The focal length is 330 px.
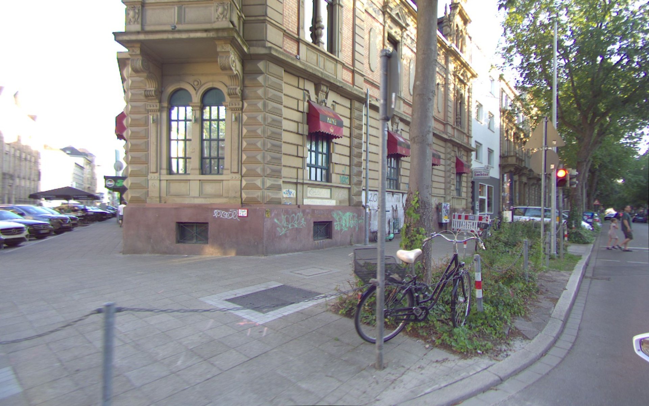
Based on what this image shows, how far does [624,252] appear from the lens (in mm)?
12089

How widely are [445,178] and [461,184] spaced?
3.22 m

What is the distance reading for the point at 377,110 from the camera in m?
2.99

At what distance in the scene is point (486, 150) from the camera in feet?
86.8

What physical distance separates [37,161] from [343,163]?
98220 millimetres

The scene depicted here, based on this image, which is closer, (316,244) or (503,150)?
(316,244)

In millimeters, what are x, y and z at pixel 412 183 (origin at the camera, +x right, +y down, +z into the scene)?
(1176, -286, 4598)

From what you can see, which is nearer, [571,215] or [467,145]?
[571,215]

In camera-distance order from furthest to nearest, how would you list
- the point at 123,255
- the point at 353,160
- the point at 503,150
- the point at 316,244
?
the point at 503,150, the point at 353,160, the point at 316,244, the point at 123,255

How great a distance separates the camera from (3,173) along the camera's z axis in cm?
6030

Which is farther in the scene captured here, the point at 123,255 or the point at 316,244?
the point at 316,244

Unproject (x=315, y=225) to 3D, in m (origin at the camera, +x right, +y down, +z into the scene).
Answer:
(-0.36, 0.59, 10.41)

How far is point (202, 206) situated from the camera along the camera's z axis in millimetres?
8644

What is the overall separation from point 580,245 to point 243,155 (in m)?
14.2

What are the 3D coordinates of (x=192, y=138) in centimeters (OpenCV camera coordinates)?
(-353, -170, 877)

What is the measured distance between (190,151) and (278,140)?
7.70 feet

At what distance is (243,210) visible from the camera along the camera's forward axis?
28.1ft

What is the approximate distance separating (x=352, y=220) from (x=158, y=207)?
6.06 m

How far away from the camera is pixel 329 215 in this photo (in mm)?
10635

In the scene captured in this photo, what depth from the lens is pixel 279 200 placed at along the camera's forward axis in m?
9.07

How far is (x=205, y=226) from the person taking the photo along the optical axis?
883 cm

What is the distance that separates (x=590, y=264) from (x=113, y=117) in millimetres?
14928

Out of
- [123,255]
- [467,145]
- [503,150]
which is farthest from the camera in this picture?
[503,150]
